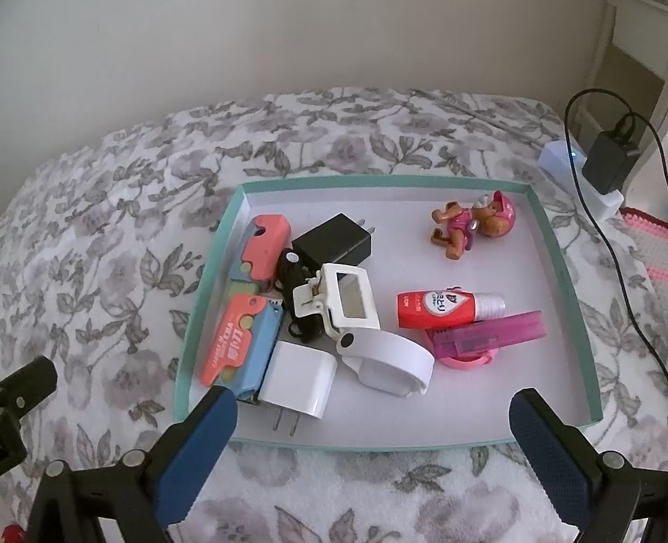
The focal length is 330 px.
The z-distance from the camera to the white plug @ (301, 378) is 197 millimetres.
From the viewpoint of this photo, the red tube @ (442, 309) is 201 millimetres away.
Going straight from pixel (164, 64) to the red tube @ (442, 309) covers 661 millimetres.
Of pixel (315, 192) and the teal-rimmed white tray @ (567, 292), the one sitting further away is pixel (315, 192).
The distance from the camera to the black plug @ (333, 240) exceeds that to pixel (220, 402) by 164 millimetres.
